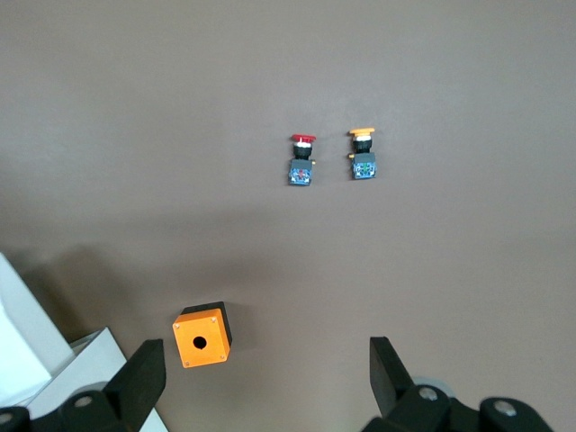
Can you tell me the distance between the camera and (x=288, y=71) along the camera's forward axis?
541 mm

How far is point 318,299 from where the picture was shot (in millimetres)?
603

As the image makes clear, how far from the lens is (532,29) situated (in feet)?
1.741

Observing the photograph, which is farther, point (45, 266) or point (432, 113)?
point (45, 266)

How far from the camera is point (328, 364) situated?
62.4 centimetres

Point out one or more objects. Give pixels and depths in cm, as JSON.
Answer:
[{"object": "table", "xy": [266, 361], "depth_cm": 62.3}]

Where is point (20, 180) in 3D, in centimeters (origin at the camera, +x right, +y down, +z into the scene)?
(-44.5, -6.1, 56.8)

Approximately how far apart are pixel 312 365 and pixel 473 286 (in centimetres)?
31.5

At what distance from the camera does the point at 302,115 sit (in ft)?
1.811

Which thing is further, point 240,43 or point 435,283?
point 435,283

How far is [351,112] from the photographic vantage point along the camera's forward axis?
0.551m

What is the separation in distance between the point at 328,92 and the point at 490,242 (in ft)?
1.218

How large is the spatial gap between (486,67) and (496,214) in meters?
0.236

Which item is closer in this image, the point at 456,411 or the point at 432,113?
the point at 456,411

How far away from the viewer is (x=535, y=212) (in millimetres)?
578

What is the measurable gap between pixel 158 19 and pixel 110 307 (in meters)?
0.480

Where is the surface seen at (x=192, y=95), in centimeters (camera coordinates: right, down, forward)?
(-15.4, -19.2, 54.7)

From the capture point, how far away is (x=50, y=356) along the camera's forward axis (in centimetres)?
49.2
